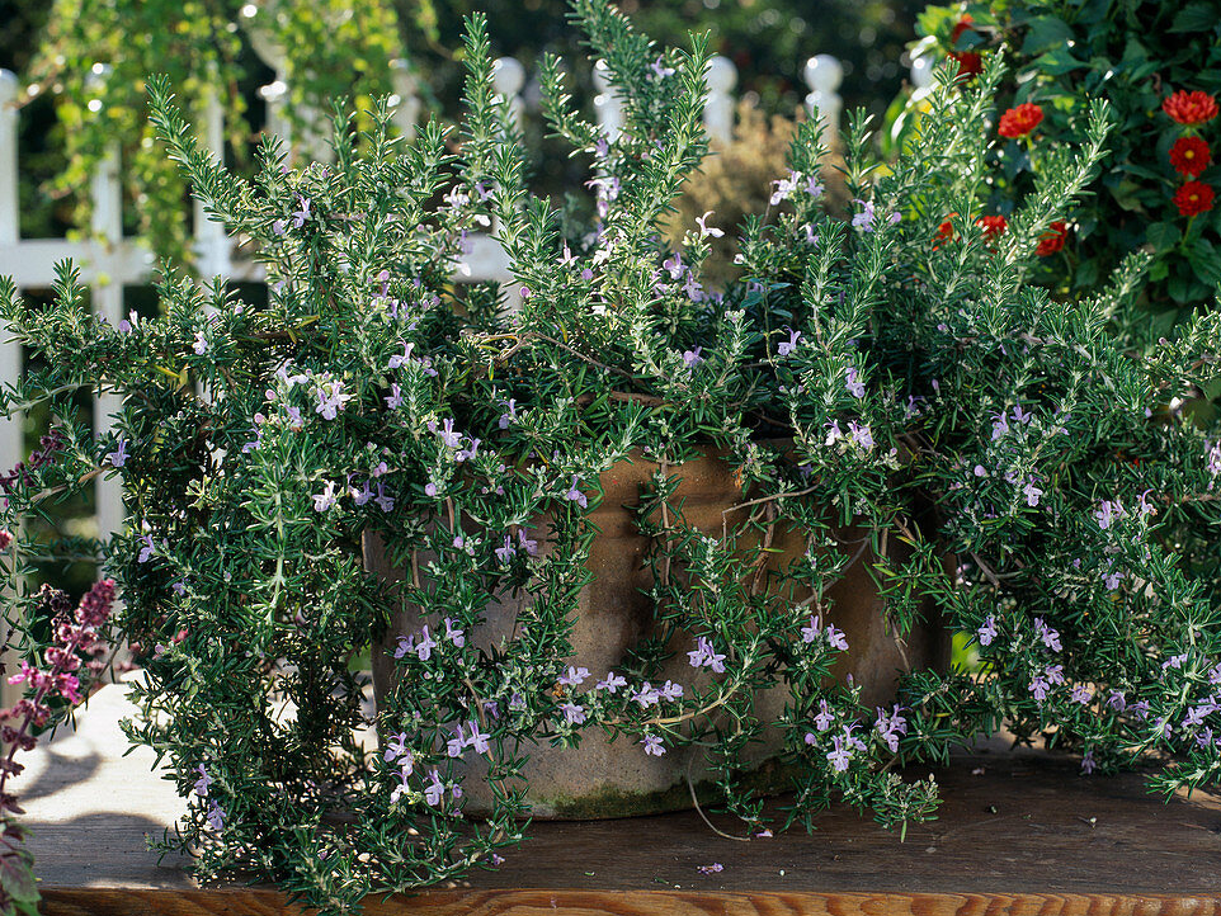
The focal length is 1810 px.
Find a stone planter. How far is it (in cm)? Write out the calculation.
Position in the image: (632, 618)
Edge pixels: (377, 689), (934, 618)
Apparent size = sqrt((934 - 377)**2 + (689 - 618)**2) = 562 px
True size ~ 33.0 cm
Depth = focal length * true size / apparent size = 1810 * 33.0 / 562 = 106.3 cm
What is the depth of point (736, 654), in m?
1.02
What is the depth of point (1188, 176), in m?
1.21
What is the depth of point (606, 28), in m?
1.14
